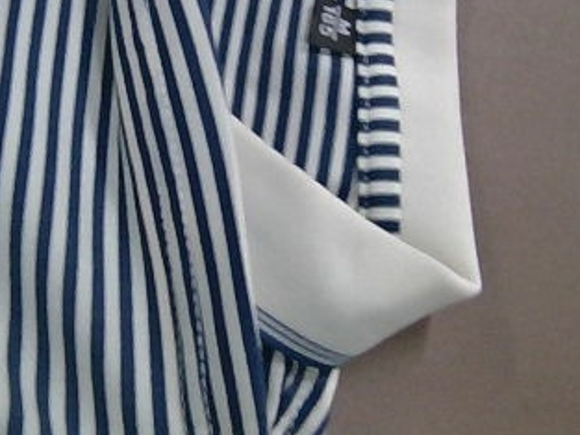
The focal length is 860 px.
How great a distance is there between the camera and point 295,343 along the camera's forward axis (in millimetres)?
208

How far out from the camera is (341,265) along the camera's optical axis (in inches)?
8.28

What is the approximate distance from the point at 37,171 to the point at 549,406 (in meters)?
0.147

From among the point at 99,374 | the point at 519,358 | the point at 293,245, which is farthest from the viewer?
the point at 519,358

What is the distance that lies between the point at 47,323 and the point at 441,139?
11.3 cm

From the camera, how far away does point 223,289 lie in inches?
7.63

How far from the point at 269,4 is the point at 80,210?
0.080 m

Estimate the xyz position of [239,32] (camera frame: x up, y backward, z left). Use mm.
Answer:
(50, -230, 14)

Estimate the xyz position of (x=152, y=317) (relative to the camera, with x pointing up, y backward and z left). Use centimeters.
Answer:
(-2.3, -19.5, 3.1)

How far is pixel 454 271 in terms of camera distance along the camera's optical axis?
0.220 metres

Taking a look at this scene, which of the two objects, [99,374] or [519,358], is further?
[519,358]

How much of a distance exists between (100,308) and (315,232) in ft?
0.183

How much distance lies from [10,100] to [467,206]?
119mm

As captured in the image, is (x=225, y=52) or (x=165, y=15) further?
(x=225, y=52)

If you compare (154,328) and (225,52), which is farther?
(225,52)

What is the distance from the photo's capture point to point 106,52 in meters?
0.206

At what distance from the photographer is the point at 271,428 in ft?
0.686

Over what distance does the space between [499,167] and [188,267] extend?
0.330ft

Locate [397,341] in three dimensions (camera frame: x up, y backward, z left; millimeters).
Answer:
(-32, -228, -28)

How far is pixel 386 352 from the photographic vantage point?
22.7cm

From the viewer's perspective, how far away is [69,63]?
8.08 inches

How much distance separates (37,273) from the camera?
19.1cm

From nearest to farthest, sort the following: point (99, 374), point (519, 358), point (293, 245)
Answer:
point (99, 374) < point (293, 245) < point (519, 358)
